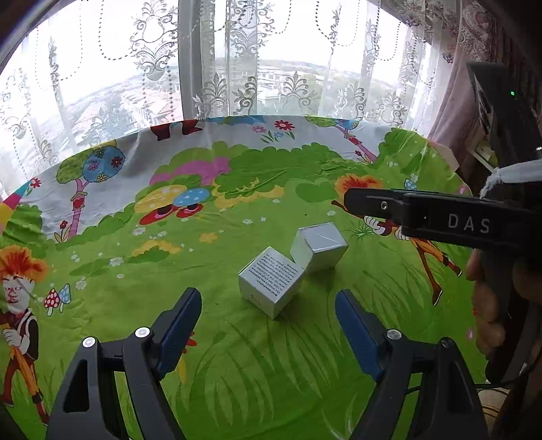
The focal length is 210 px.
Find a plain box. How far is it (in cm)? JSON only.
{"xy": [318, 246], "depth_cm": 18.9}
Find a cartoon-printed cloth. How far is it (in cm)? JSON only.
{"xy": [149, 214], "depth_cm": 26.9}
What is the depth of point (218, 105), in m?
0.389
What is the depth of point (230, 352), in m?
0.158
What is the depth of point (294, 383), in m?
0.141
